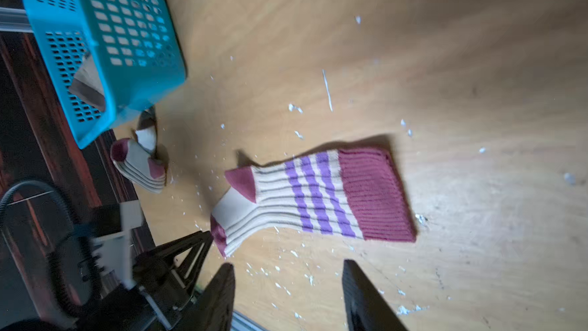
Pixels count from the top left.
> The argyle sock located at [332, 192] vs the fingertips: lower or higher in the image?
higher
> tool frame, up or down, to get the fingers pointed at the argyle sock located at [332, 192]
down
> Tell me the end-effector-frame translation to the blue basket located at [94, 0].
left: 18.0 cm / up: 11.0 cm / forward: 18.3 cm
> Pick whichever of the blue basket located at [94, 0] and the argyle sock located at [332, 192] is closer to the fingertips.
argyle sock
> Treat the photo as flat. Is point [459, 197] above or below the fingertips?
above
